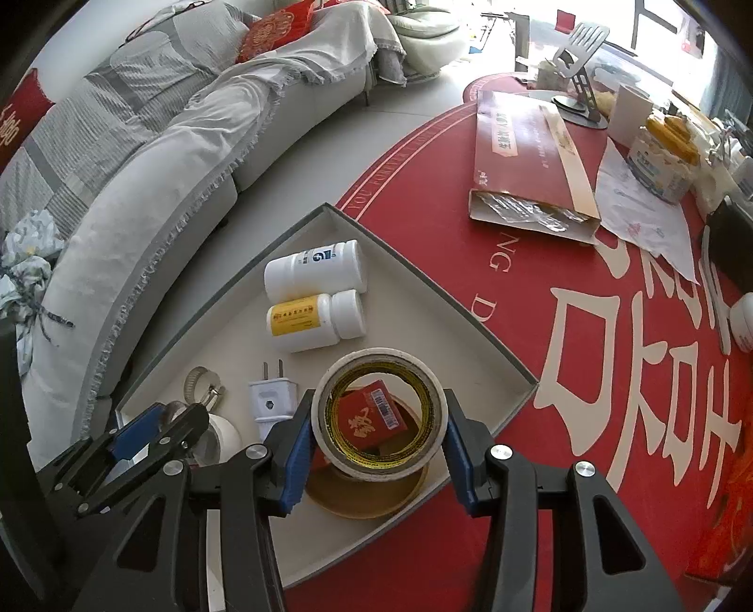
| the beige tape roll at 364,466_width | 0.046 m |
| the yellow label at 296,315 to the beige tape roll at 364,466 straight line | 0.109 m |
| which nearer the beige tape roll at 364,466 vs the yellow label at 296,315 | the beige tape roll |
